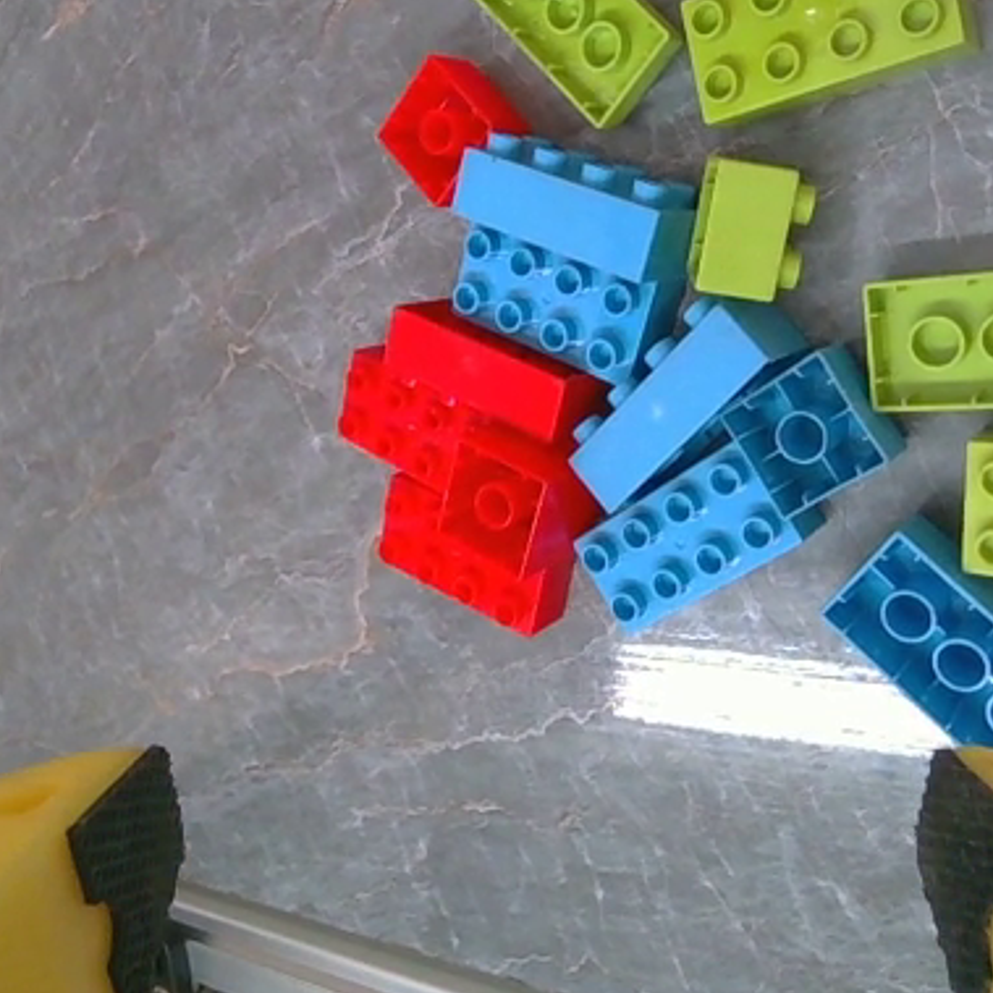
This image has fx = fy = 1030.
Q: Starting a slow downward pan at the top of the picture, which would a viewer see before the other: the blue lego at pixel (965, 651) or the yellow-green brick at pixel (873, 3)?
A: The yellow-green brick
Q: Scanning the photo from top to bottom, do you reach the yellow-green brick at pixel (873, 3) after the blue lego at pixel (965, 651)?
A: No
